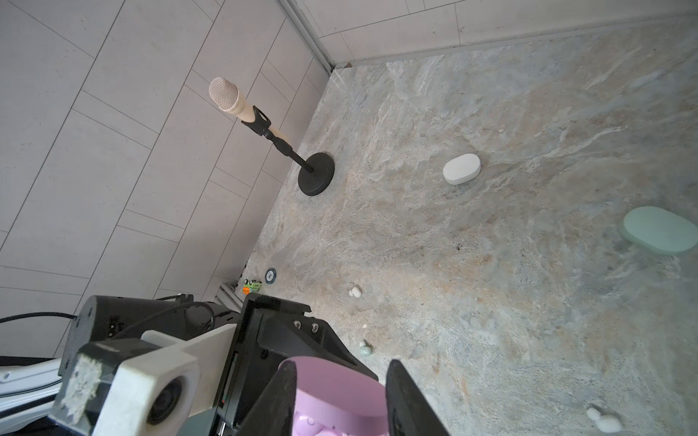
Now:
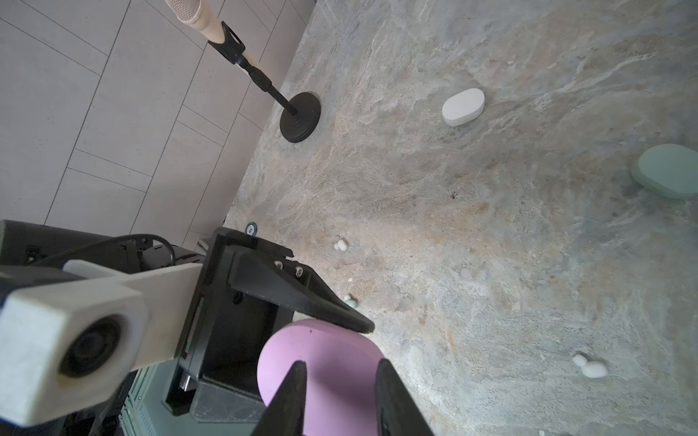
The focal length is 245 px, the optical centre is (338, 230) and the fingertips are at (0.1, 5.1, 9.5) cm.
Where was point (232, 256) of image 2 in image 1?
[260, 319]
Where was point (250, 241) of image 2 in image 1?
[274, 302]
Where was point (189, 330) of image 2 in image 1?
[226, 382]
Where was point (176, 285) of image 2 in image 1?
[217, 346]
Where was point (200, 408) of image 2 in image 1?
out of view
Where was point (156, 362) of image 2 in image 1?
[200, 410]
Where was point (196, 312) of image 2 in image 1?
[231, 366]
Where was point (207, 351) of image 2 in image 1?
[240, 401]
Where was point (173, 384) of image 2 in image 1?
[212, 430]
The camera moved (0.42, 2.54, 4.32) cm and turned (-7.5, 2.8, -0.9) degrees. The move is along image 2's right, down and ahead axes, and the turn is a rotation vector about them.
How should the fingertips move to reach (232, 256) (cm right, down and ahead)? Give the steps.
Same point in image 1: (260, 319)
Lens distortion: small, but non-square pixels can throw off triangulation
Estimated depth ~ 13.2 cm
Right of the camera = (x - centre x) * depth / focal length = (232 - 338) * 13.2 / 245 = -5.7 cm
Down from the camera = (y - centre y) * depth / focal length = (256 - 230) * 13.2 / 245 = 1.4 cm
Offset = (right, down, depth) - fingertips = (-5.7, 1.4, 13.2) - (0.1, 5.1, 9.5) = (-5.8, -3.7, 3.7) cm
If I closed now, would that point be between the fingertips? no
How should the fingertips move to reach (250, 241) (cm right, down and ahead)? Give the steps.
Same point in image 1: (274, 302)
Lens distortion: small, but non-square pixels can throw off triangulation
Estimated depth ~ 15.7 cm
Right of the camera = (x - centre x) * depth / focal length = (250 - 338) * 15.7 / 245 = -5.6 cm
Down from the camera = (y - centre y) * depth / focal length = (241 - 230) * 15.7 / 245 = 0.7 cm
Offset = (right, down, depth) - fingertips = (-5.6, 0.7, 15.7) - (0.1, 5.1, 9.5) = (-5.7, -4.4, 6.2) cm
If I closed now, would that point be between the fingertips? no
